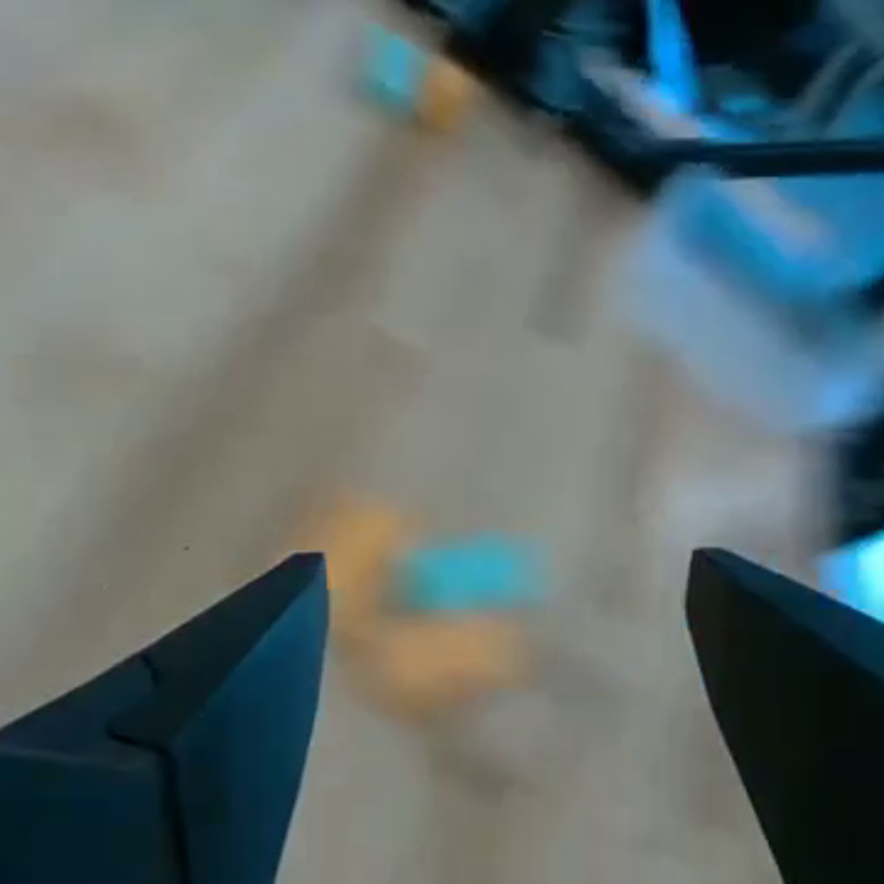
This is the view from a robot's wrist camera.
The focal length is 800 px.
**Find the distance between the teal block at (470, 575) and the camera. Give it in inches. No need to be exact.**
about 14 inches

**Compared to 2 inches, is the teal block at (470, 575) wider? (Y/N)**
N

